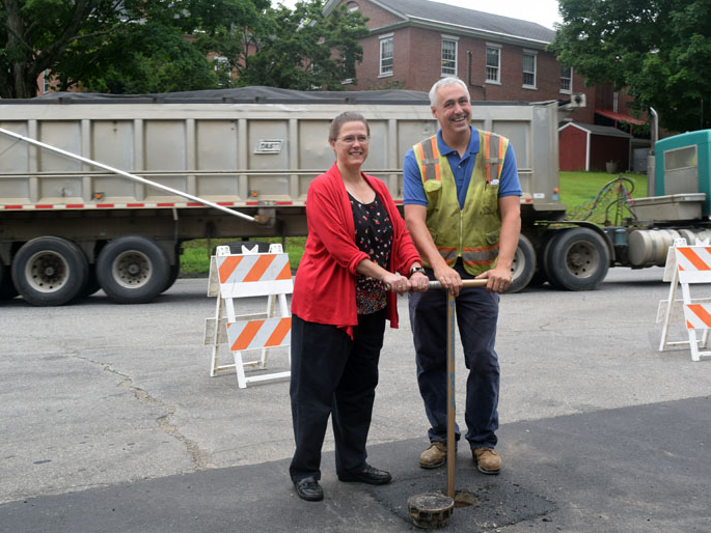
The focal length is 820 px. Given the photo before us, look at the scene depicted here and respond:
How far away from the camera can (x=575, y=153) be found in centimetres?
4105

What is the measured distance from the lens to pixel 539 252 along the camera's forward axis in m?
14.2

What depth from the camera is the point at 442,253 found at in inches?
174

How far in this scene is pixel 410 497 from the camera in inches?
156

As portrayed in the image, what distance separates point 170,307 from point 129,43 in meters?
10.9

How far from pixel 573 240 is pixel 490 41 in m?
26.1

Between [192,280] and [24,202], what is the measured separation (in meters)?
4.59

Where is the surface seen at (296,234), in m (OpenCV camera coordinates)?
(-0.98, -0.53, 13.60)

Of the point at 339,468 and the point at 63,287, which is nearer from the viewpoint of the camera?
the point at 339,468

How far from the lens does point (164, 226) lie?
13.2 m

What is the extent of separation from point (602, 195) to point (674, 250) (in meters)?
9.30

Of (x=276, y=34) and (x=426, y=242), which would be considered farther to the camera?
(x=276, y=34)

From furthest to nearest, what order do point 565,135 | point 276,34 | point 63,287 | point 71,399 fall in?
point 565,135 → point 276,34 → point 63,287 → point 71,399

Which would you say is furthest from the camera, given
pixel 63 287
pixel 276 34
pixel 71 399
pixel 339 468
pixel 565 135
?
pixel 565 135

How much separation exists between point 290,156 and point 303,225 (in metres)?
1.22

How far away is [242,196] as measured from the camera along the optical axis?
13077 millimetres

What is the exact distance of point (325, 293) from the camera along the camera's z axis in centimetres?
398

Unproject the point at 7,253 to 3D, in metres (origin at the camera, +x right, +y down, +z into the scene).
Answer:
(-5.44, -0.20, 12.79)

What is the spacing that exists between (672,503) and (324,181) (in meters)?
2.28

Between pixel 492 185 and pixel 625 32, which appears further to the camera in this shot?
pixel 625 32

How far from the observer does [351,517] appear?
3.78 metres

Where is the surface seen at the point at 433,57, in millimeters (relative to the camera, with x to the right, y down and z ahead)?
(3385, -9092, 35539)

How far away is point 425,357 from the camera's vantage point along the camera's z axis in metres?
4.47
